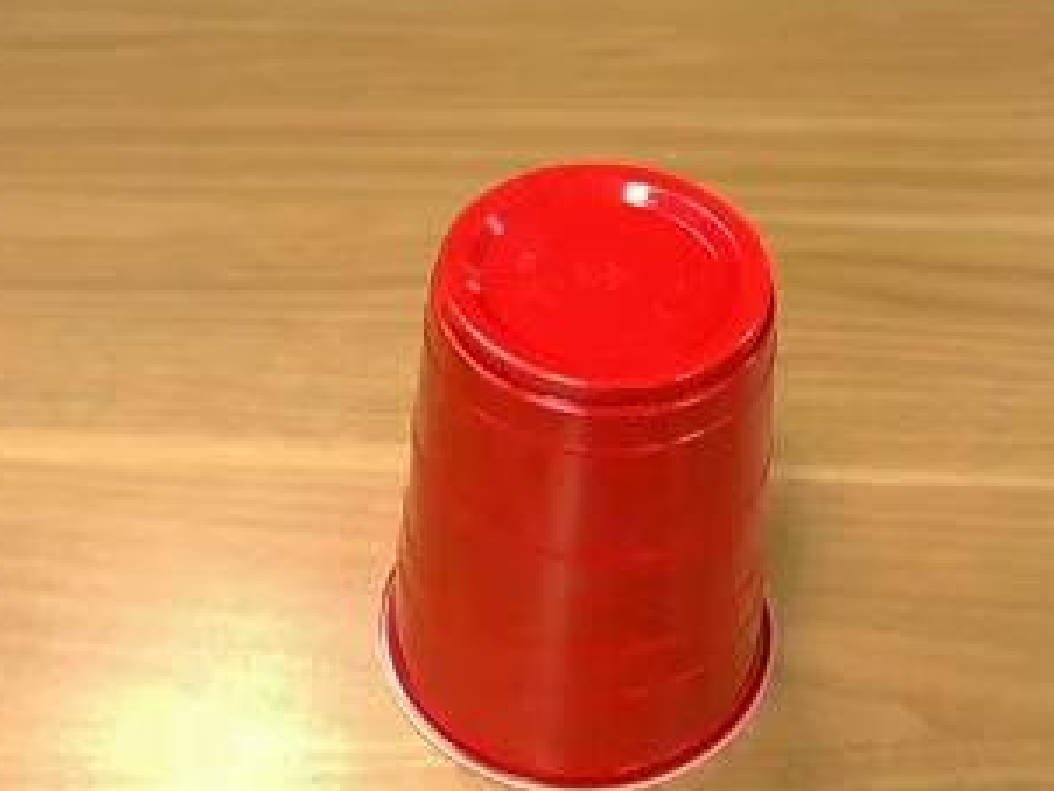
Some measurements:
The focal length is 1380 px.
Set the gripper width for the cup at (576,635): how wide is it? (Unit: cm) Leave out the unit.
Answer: 6.9
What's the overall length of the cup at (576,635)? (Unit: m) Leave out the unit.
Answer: 0.134
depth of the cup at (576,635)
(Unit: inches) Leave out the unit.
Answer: 10.9
